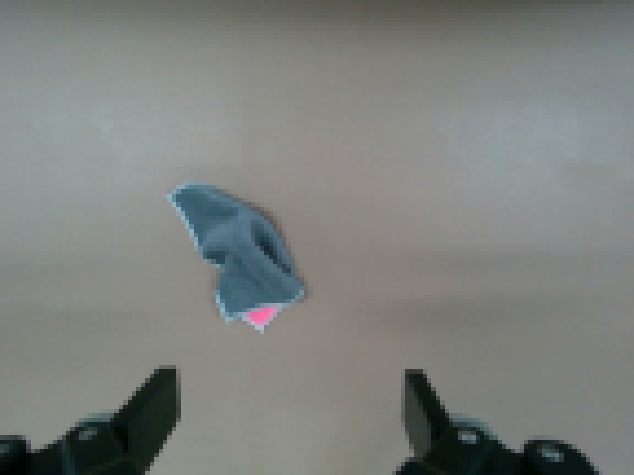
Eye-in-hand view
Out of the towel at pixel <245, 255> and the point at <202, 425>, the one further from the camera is the point at <202, 425>.
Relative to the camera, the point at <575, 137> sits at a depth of 55cm.
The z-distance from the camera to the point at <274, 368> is 60cm.
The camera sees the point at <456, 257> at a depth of 58cm.
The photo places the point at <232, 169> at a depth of 55cm.
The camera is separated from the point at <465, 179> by 56cm.
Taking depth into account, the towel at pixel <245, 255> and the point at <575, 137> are 50cm apart.
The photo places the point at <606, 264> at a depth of 59cm.
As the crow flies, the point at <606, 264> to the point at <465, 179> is 26cm.
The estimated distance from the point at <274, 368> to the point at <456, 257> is 33cm.
